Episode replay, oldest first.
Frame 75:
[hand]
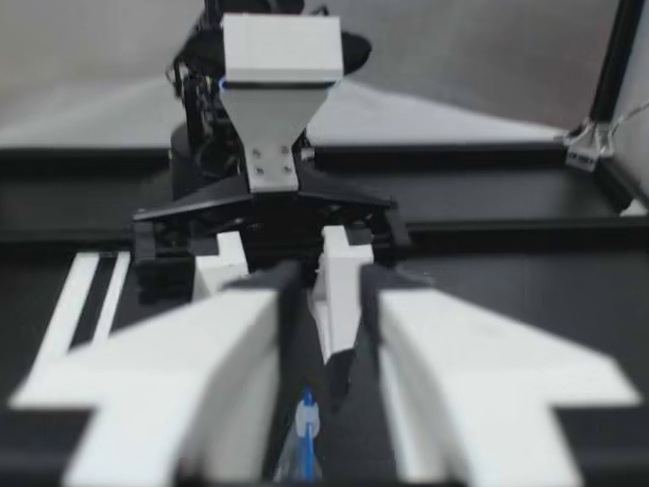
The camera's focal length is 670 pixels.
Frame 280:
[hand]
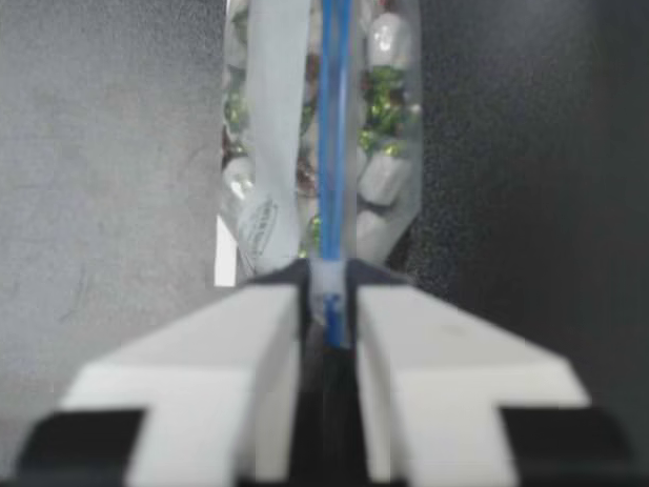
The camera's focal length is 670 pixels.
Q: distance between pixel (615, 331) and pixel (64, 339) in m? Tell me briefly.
0.236 m or so.
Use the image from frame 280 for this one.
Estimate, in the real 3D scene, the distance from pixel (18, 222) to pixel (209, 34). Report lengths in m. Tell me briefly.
About 0.114 m.
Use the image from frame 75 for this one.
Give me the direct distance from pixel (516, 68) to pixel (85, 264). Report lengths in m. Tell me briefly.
That's roughly 0.575 m.
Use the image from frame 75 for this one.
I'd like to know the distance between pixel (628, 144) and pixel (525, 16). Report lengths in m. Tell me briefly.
Around 0.196 m, point to point.
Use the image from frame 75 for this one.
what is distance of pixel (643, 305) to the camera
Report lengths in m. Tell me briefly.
That's 0.576 m.
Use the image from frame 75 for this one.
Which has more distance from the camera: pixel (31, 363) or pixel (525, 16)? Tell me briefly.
Pixel (525, 16), it's more distant.
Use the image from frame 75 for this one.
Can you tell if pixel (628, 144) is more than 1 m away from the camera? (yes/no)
no
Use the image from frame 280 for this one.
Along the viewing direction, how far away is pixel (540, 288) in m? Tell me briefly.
The camera is 0.296 m from pixel (540, 288).
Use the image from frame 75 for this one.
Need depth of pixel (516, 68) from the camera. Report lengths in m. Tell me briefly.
Around 0.850 m.
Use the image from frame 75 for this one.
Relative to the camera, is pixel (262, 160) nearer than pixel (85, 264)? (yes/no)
yes
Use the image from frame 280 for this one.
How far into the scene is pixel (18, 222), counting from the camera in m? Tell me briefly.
Somewhere near 0.274 m.
